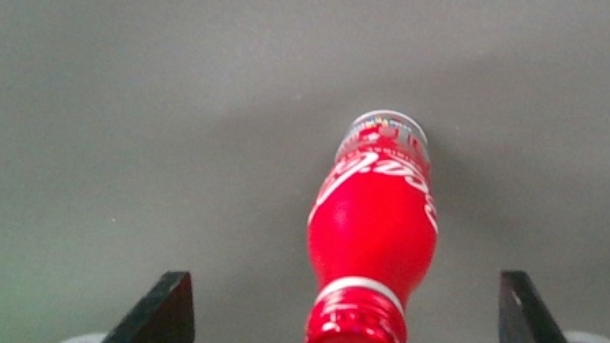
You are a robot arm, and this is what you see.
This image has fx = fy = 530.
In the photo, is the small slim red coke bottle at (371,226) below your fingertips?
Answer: no
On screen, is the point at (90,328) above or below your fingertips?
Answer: below
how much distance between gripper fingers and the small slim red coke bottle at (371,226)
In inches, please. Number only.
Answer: 1.5
